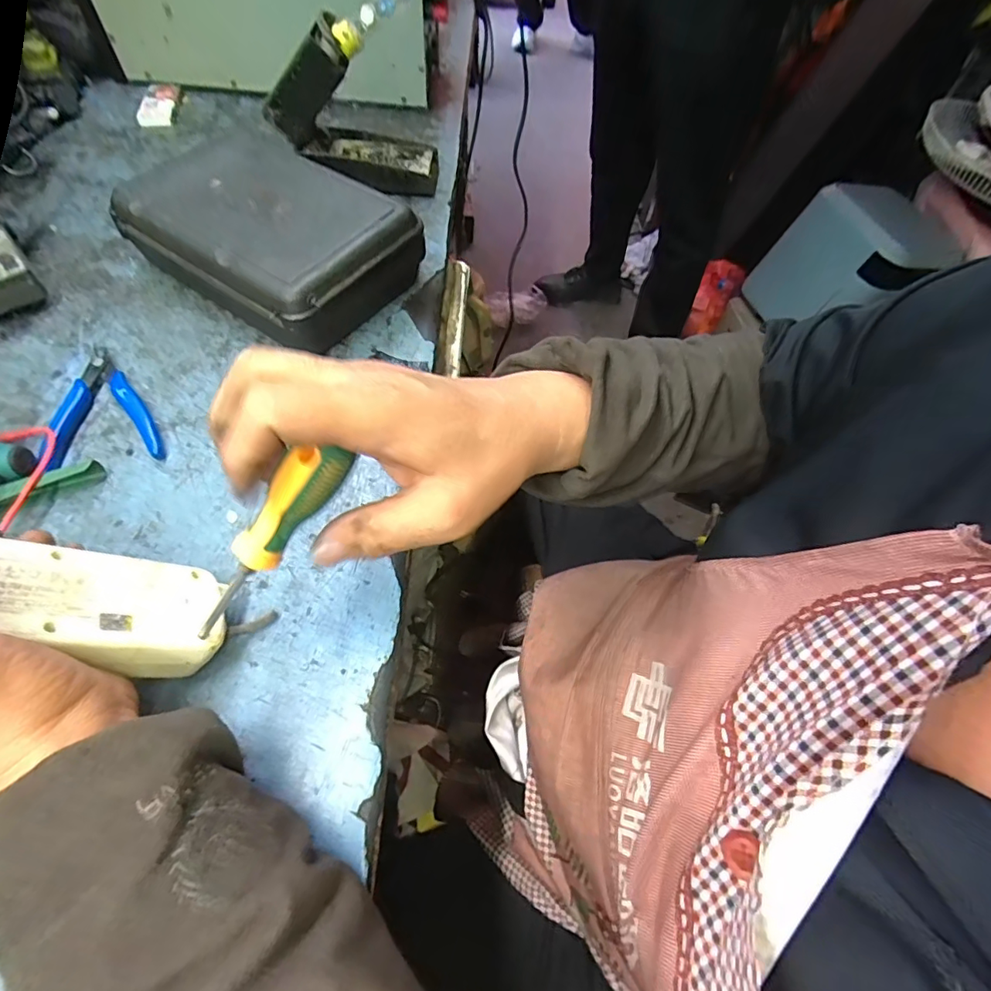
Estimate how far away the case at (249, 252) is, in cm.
46.2
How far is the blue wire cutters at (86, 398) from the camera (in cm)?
38.9
